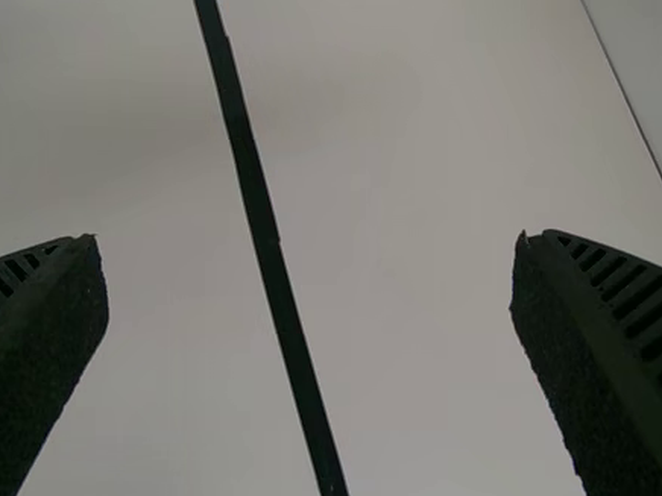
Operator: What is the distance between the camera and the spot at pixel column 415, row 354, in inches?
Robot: 16.7 inches
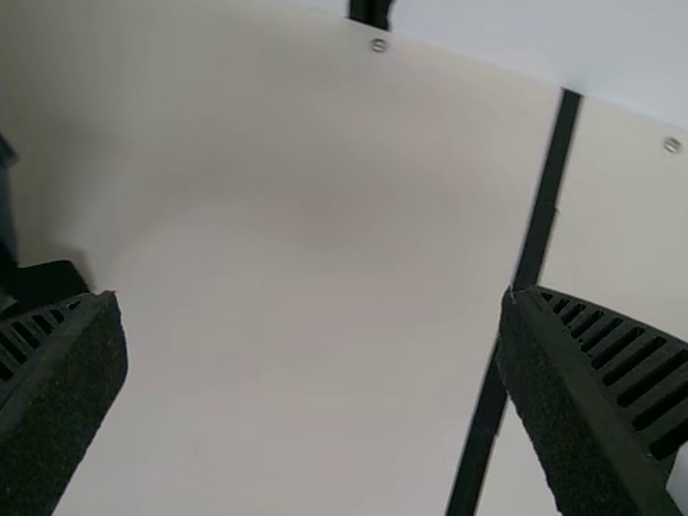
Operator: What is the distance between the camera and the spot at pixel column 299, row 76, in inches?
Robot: 17.9 inches
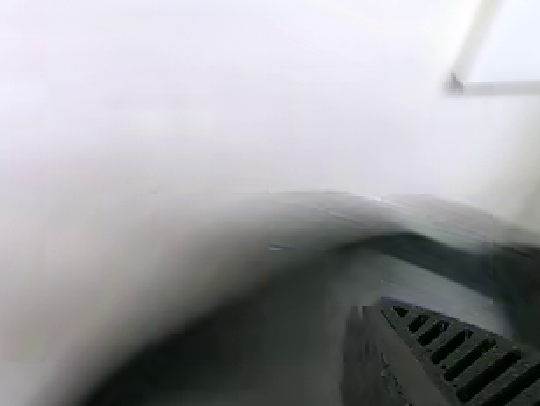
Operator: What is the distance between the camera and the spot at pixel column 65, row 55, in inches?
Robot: 10.0 inches
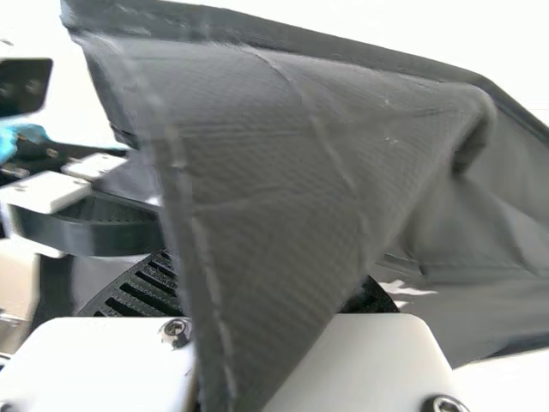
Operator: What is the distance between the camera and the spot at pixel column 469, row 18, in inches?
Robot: 17.8 inches
